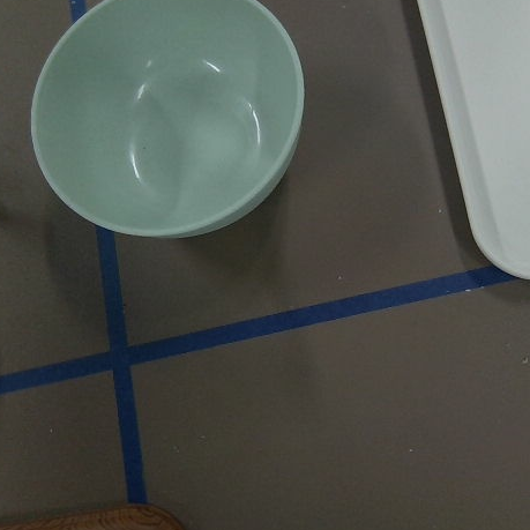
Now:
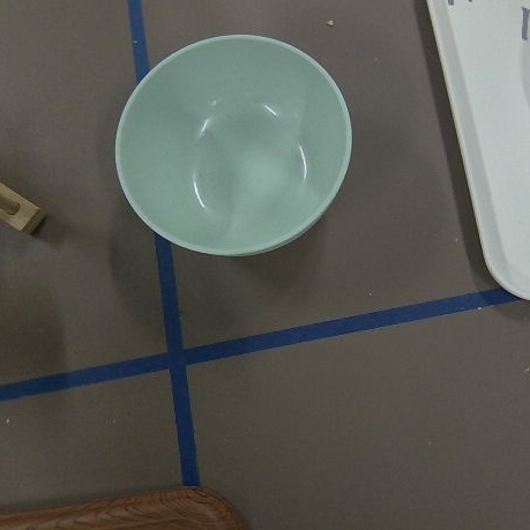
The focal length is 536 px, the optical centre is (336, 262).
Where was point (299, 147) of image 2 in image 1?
[251, 108]
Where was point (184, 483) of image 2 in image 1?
[129, 500]
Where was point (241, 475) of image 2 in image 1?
[194, 490]
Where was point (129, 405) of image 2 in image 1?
[68, 412]
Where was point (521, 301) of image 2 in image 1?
[517, 281]
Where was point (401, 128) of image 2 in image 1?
[373, 84]
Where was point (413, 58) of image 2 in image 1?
[387, 2]
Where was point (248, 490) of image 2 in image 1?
[202, 507]
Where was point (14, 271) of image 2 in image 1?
out of view
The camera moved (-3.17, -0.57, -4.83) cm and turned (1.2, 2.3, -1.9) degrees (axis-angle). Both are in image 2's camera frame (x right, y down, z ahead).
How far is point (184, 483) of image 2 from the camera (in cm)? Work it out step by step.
Same point in image 1: (129, 500)
Lens distortion: small
With the camera's turn undone = (129, 500) rotated by (-1.2, -2.3, 1.9) degrees = (94, 510)
Disparity in x = 94 − 184 = -90 px
Pixels from centre = 94 − 336 = -242 px
Depth = (focal length × move right − pixels from centre × move ahead) / disparity = (536 × (-3.17) − (-242) × (-4.83)) / (-90) = (-1699.12 − 1168.86) / (-90) = -2867.98 / (-90) = 31.9 cm
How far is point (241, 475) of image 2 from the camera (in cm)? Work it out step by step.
Same point in image 1: (194, 490)
Lens distortion: small
With the camera's turn undone = (194, 490) rotated by (-1.2, -2.3, 1.9) degrees = (161, 501)
Disparity in x = 161 − 241 = -80 px
Pixels from centre = 161 − 336 = -175 px
Depth = (focal length × move right − pixels from centre × move ahead) / disparity = (536 × (-3.17) − (-175) × (-4.83)) / (-80) = (-1699.12 − 845.25) / (-80) = -2544.37 / (-80) = 31.8 cm
